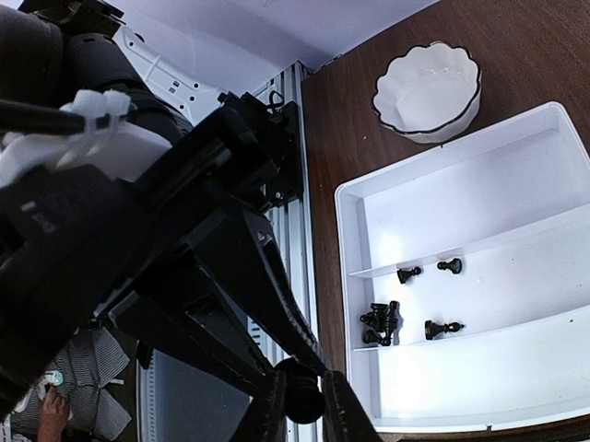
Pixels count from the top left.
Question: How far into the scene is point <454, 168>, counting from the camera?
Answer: 0.310 m.

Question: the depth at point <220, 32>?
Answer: 0.525 m.

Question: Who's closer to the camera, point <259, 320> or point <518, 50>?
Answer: Point <259, 320>.

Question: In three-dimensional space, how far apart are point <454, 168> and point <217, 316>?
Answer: 0.291 m.

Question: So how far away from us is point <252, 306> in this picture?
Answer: 0.100 m.

